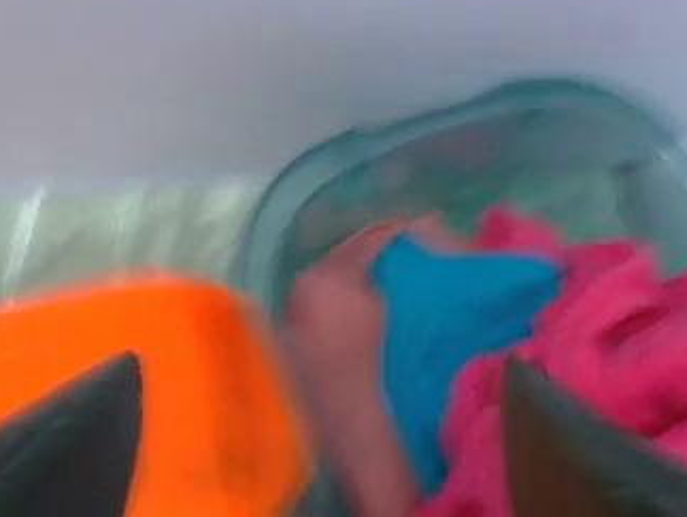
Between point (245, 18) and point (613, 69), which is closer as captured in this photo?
point (245, 18)

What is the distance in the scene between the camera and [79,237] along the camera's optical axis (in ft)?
1.26

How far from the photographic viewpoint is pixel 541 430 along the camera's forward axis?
113 millimetres

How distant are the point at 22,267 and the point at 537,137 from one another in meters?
0.24

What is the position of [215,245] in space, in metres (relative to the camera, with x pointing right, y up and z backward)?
(-0.061, 0.006, -0.404)

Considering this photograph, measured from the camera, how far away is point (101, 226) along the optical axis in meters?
0.39

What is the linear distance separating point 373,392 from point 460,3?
15.5 centimetres

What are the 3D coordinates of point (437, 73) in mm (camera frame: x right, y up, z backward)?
(42, 82, -373)

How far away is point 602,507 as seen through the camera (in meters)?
0.09

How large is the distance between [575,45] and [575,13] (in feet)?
0.09

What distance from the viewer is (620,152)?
1.332ft

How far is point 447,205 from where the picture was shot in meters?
0.39

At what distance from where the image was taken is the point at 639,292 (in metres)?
0.31

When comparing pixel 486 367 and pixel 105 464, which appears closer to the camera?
pixel 105 464

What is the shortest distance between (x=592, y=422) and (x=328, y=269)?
254 millimetres

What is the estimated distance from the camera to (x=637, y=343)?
0.28 meters

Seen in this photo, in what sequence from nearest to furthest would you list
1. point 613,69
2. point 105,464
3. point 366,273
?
point 105,464
point 366,273
point 613,69

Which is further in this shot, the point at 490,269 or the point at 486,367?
the point at 490,269

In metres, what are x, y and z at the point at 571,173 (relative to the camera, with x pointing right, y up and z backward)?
(0.110, 0.041, -0.403)

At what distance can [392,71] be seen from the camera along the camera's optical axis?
364mm

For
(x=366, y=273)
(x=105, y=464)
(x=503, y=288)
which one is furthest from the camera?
(x=366, y=273)

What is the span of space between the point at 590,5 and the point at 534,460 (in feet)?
0.90

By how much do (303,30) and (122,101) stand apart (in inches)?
3.15
